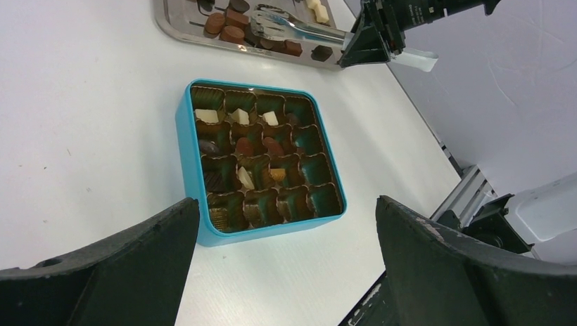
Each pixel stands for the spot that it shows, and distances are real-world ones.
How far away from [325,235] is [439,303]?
34.4cm

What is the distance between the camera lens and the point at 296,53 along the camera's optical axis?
524mm

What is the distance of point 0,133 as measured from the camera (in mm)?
281

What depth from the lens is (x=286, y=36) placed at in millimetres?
466

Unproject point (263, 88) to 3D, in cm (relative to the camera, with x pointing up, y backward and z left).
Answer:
(9.6, -39.2, 3.2)

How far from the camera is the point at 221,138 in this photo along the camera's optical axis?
37.4 centimetres

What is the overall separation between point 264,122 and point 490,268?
0.336 m

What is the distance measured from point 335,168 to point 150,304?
32.5cm

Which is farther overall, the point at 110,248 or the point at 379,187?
the point at 379,187

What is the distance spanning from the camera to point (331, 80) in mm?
564

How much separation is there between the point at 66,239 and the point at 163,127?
153 mm

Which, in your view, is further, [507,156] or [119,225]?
[507,156]

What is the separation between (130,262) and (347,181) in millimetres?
424

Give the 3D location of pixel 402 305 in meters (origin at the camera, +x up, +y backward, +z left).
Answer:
(-0.054, -0.113, -0.043)

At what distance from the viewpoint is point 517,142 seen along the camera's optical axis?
0.648m

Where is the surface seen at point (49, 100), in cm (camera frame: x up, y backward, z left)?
(6.5, -31.2, 24.6)

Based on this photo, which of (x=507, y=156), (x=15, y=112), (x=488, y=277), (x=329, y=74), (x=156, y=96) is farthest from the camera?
(x=507, y=156)

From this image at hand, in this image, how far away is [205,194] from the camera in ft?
0.971

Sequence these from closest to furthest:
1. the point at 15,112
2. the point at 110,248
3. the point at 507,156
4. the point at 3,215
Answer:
the point at 110,248
the point at 3,215
the point at 15,112
the point at 507,156

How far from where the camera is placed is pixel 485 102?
0.660 m

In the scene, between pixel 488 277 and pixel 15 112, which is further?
pixel 15 112

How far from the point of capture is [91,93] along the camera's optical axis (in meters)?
0.337

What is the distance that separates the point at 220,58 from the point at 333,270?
0.343m
